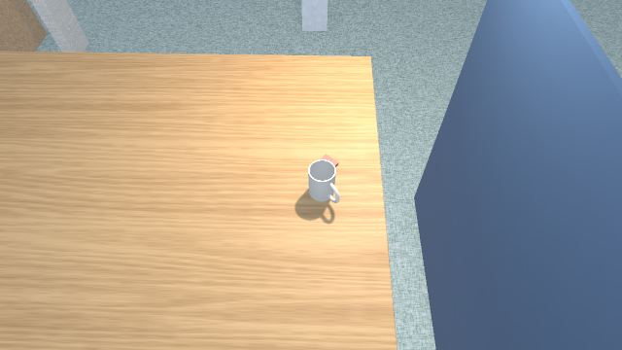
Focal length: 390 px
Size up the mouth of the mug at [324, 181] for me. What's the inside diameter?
around 0.065 metres
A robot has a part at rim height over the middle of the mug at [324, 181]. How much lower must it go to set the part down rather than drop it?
around 0.092 metres
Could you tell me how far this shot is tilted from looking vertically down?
around 36°
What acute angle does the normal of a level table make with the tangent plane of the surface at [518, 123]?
around 0°
